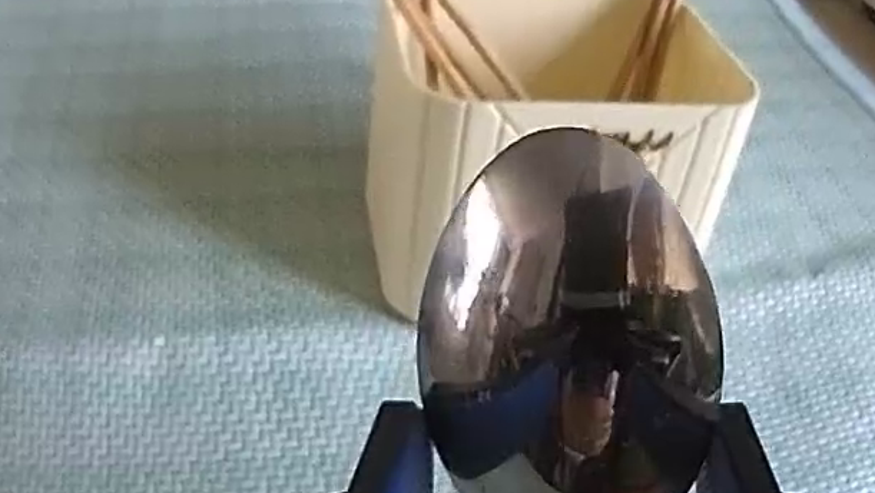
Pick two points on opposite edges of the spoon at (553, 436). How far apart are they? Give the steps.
Physical size: about 3.8 cm
Endpoints: (426, 410), (700, 467)
Size in pixels = sqrt((700 - 426)^2 + (467 - 410)^2) = 280 px
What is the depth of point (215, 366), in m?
0.368
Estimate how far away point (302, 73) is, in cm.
57.7
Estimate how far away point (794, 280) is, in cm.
49.4
